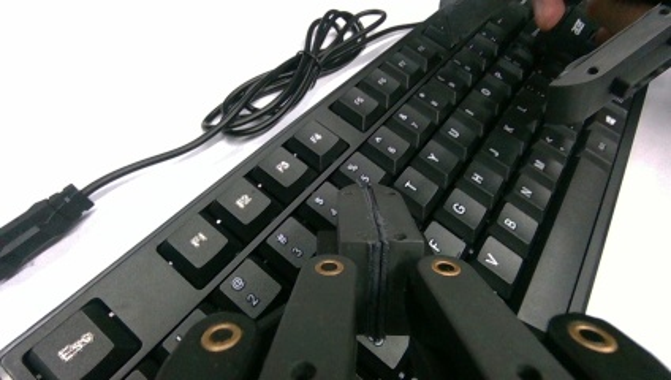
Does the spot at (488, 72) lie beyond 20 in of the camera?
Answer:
no
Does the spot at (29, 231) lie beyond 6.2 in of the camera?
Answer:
no
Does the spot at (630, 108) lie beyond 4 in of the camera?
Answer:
yes
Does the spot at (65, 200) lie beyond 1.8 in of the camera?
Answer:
yes
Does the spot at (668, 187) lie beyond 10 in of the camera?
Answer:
no
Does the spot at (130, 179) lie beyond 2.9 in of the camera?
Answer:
yes
